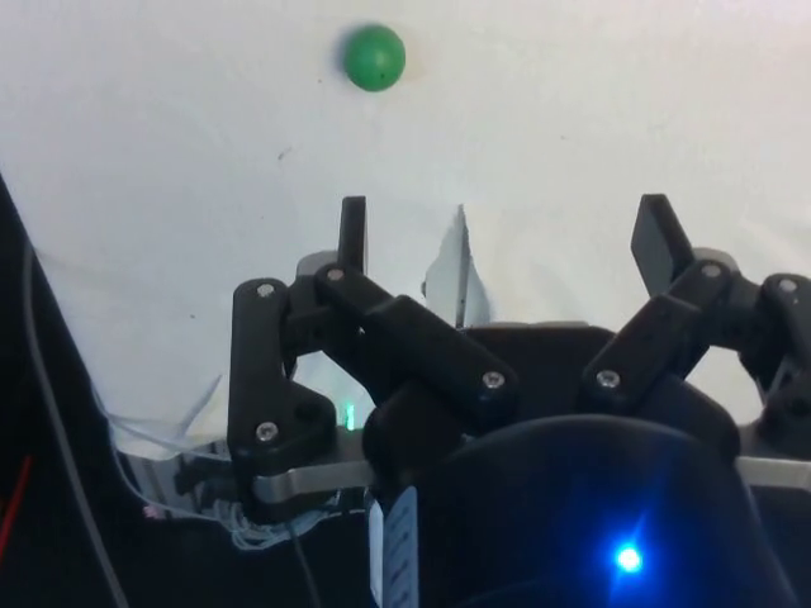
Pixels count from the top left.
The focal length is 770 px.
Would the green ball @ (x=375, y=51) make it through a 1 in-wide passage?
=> no
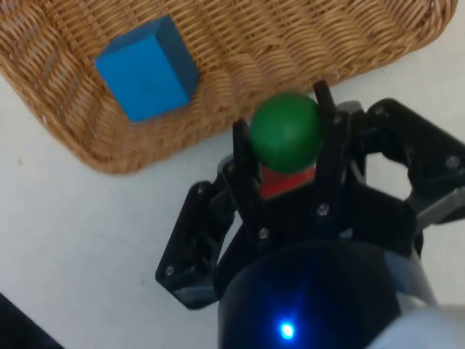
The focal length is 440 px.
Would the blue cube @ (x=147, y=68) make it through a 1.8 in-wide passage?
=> no
